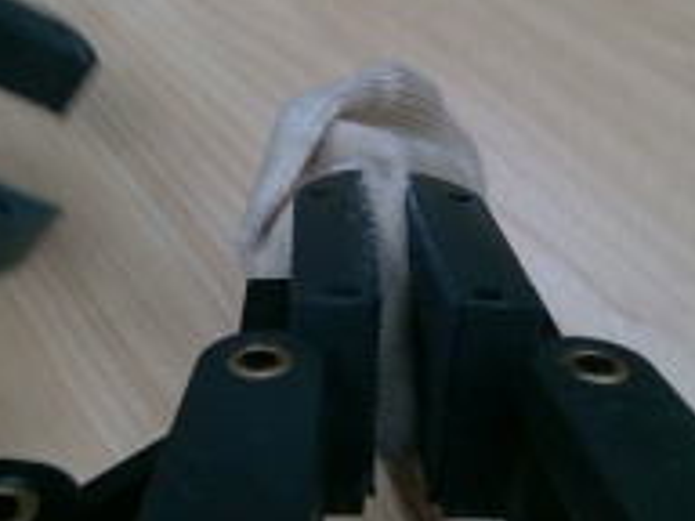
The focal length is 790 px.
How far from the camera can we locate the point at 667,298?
197mm

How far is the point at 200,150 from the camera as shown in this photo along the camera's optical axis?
0.222m

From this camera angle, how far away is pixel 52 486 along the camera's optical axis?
0.061m

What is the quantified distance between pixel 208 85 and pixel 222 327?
0.083 meters

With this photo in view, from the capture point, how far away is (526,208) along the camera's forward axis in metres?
0.211

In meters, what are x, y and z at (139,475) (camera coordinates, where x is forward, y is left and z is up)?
(0.069, 0.018, -0.019)

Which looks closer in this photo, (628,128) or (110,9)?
(628,128)

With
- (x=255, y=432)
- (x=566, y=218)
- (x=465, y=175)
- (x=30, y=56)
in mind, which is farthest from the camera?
(x=566, y=218)

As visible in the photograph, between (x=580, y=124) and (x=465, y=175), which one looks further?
(x=580, y=124)

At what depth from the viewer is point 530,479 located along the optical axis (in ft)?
0.247

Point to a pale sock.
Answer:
(360, 135)

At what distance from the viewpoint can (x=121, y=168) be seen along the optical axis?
220 millimetres

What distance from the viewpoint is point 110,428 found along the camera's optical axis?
0.180 metres

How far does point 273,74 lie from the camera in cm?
23.8

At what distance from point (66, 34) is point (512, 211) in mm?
121

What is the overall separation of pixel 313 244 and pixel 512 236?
0.125 m

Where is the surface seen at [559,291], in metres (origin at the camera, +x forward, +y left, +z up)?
(0.198, -0.052, -0.007)

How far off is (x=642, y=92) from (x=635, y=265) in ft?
0.201
